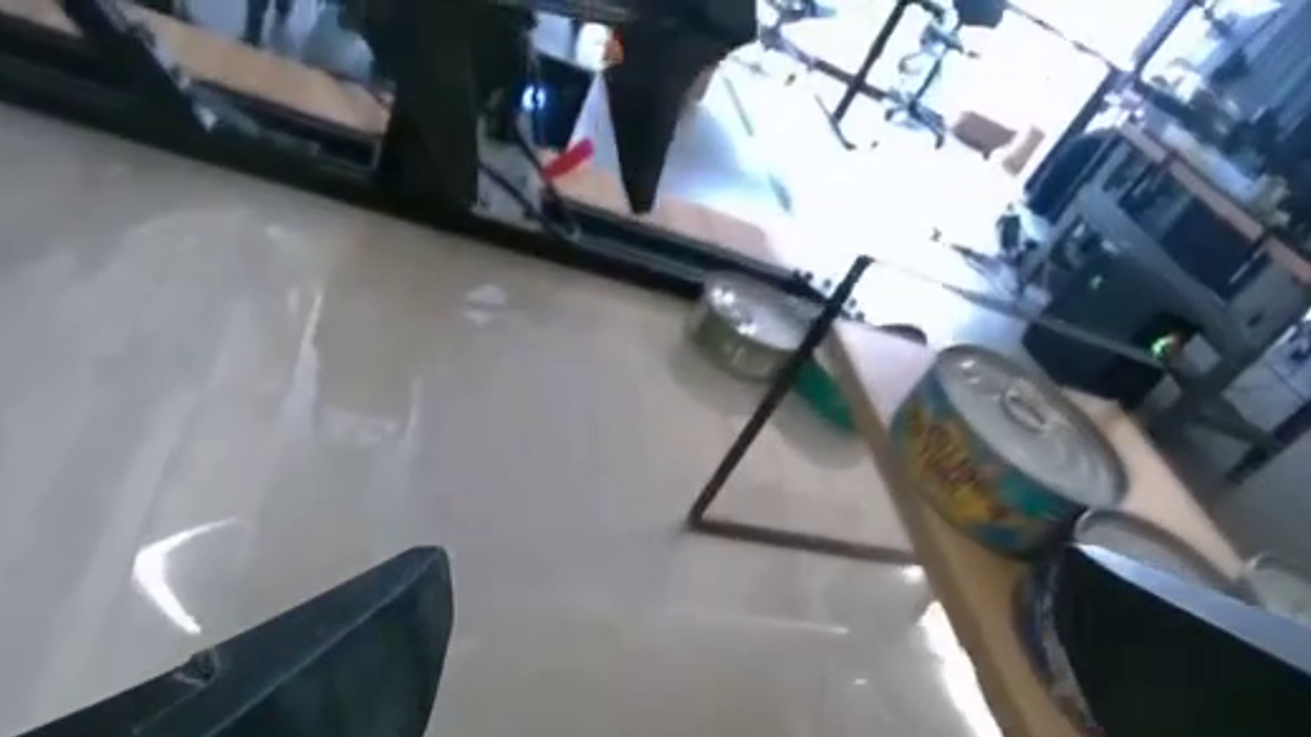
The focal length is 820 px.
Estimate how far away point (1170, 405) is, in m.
3.038
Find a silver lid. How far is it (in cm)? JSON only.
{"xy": [1016, 412], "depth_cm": 31.4}
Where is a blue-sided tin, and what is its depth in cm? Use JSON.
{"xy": [1011, 465], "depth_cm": 28.2}
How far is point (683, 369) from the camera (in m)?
0.570
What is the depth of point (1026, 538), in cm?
28.5
